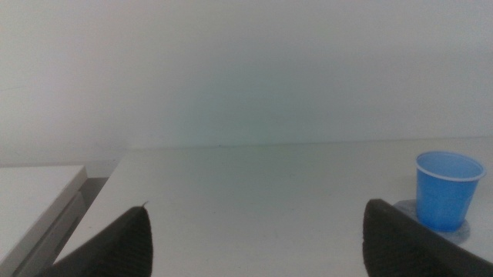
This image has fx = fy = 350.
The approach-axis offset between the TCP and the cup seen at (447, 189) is 9in.
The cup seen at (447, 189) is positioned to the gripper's right.
